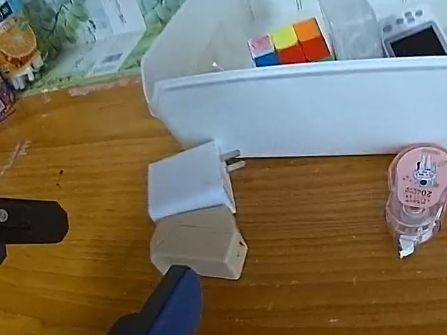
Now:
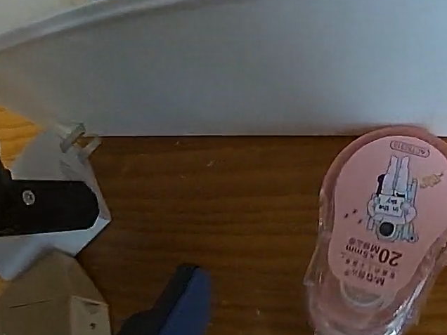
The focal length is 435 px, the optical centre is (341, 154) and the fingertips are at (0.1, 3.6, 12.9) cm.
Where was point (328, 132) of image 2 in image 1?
[384, 151]
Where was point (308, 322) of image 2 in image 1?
[387, 229]
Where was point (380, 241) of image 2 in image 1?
[421, 187]
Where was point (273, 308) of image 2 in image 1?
[360, 234]
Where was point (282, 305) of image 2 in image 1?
[365, 232]
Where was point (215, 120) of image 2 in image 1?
[322, 144]
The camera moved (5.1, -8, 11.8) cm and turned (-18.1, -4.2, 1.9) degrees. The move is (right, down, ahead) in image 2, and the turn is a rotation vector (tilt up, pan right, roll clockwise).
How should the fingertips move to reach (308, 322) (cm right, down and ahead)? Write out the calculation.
Same point in image 1: (387, 229)
Lens distortion: significant, but it mostly cancels in the depth
Corrected for the turn = (387, 229) rotated by (18.1, 4.2, -1.9) degrees = (420, 88)
Parallax in y = 88 - 322 = -234 px
Pixels from centre = 88 - 154 = -66 px
Depth = (focal length * move down - pixels from centre * move ahead) / parallax = (435 * (-8) - (-66) * 11.8) / (-234) = (-3480 - (-778.8)) / (-234) = -2701.2 / (-234) = 11.5 cm
Right of the camera ~ -0.9 cm
Down from the camera ~ 4.7 cm
Offset = (right, down, depth) - fingertips = (-0.9, 4.7, 11.5) - (0.1, 3.6, 12.9) = (-1.0, 1.1, -1.4) cm
Between the fingers? yes
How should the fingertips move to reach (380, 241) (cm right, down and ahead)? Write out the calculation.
Same point in image 1: (421, 187)
Lens distortion: small
Corrected for the turn = (421, 187) rotated by (18.1, 4.2, -1.9) degrees = (456, 43)
Parallax in y = 43 - 241 = -198 px
Pixels from centre = 43 - 154 = -111 px
Depth = (focal length * move down - pixels from centre * move ahead) / parallax = (435 * (-8) - (-111) * 11.8) / (-198) = (-3480 - (-1309.8)) / (-198) = -2170.2 / (-198) = 11.0 cm
Right of the camera = (x - centre x) * depth / focal length = (380 - 341) * 11.0 / 435 = 1.0 cm
Down from the camera = (y - centre y) * depth / focal length = (241 - 154) * 11.0 / 435 = 2.2 cm
Offset = (right, down, depth) - fingertips = (1.0, 2.2, 11.0) - (0.1, 3.6, 12.9) = (0.9, -1.4, -1.9) cm
Between the fingers? no
